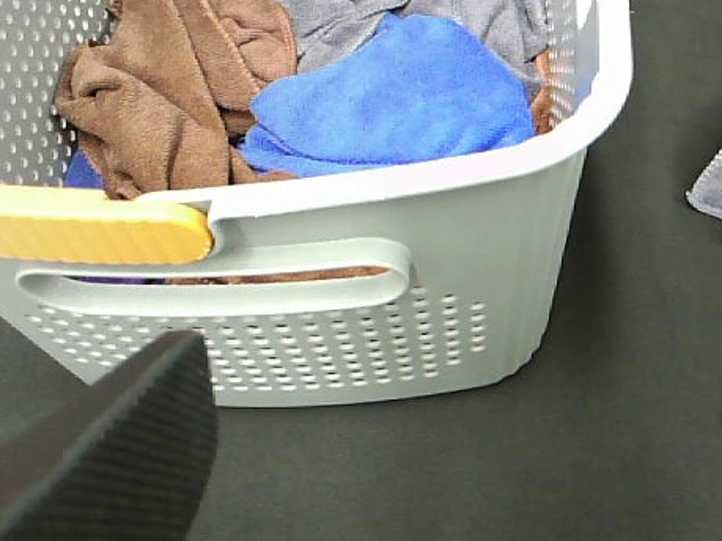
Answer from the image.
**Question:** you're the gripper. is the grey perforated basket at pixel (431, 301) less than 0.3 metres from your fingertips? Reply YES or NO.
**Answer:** YES.

